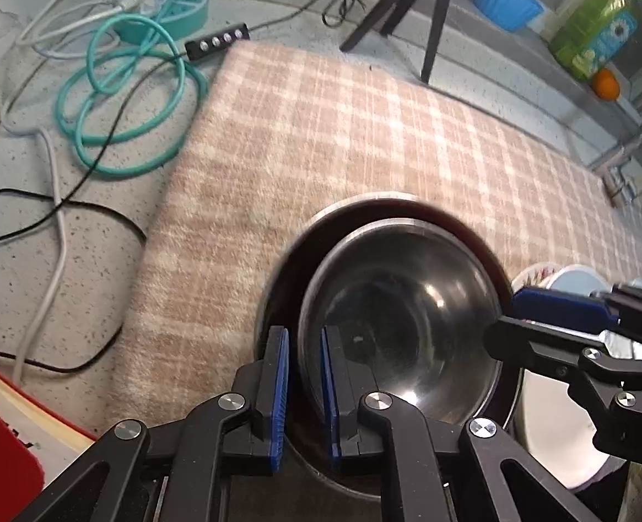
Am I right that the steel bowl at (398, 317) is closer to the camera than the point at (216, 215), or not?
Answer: Yes
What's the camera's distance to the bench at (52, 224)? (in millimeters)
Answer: Close to 195 mm.
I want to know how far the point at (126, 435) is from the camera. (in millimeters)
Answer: 61 mm.
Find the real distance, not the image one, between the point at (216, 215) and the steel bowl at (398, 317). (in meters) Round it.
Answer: They're about 0.13 m apart.
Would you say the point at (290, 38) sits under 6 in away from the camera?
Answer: No
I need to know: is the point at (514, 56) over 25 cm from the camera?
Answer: Yes
